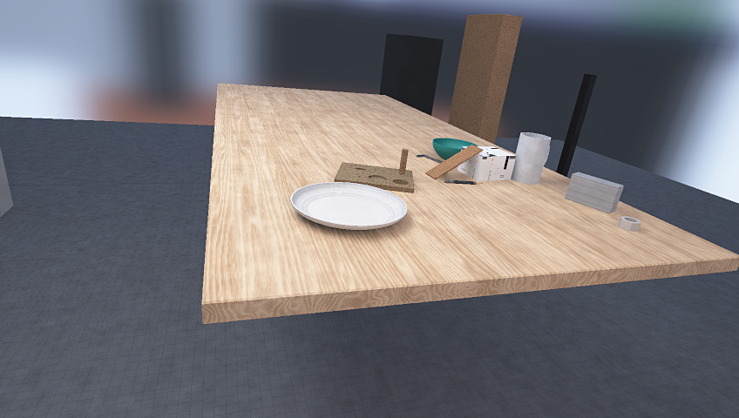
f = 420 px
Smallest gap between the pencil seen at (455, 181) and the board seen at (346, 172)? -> 72 mm
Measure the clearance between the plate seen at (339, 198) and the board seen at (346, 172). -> 45 mm
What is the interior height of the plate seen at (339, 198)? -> 18 mm
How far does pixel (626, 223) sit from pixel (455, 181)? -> 340 mm
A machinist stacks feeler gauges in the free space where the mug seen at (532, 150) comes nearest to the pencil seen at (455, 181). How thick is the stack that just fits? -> 114 mm
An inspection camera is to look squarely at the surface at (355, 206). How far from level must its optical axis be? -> 90°
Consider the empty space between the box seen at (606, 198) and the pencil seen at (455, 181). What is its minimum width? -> 181 mm
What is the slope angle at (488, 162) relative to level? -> 90°
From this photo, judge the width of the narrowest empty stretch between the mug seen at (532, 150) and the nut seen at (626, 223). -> 229 mm
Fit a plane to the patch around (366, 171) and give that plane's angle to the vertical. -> 89°
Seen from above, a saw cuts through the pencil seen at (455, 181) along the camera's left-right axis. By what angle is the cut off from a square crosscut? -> 79°
